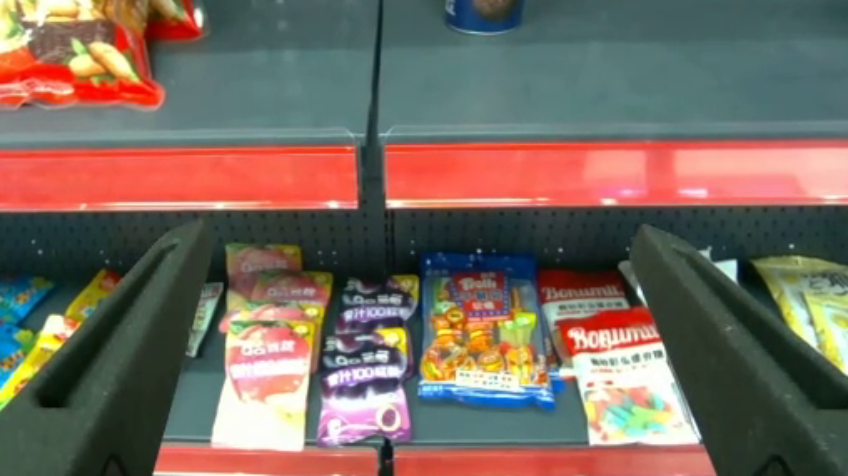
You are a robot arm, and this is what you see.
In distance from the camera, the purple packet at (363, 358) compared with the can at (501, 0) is farther.
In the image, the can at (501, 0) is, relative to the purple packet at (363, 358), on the right.
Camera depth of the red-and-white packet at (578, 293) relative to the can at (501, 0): farther.
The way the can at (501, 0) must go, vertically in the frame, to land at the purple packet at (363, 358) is down.
